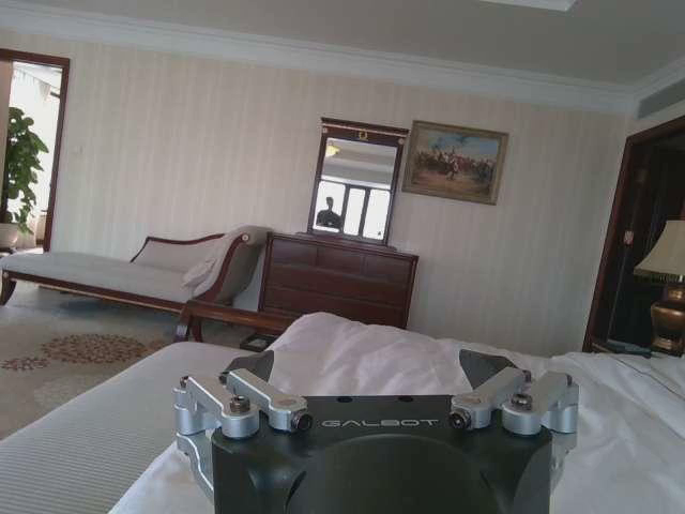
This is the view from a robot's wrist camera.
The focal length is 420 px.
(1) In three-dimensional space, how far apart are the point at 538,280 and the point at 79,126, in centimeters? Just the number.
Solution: 424.5
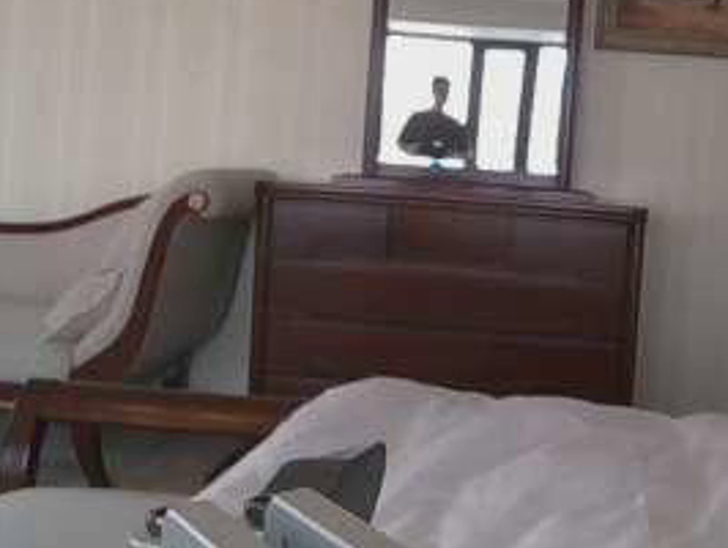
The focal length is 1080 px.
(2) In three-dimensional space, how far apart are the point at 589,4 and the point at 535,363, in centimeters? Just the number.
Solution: 123.1
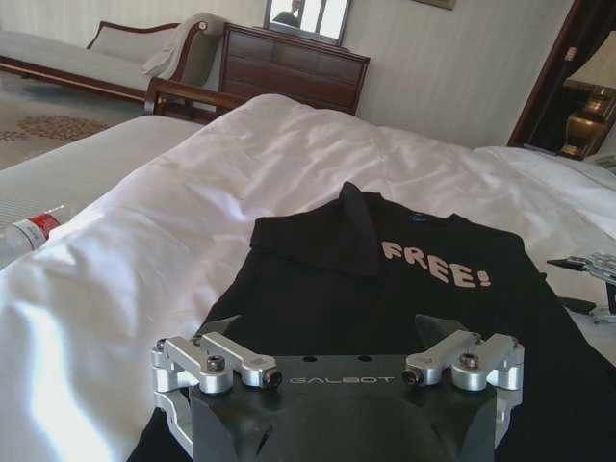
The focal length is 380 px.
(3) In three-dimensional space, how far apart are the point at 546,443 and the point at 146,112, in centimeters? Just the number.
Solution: 183.7
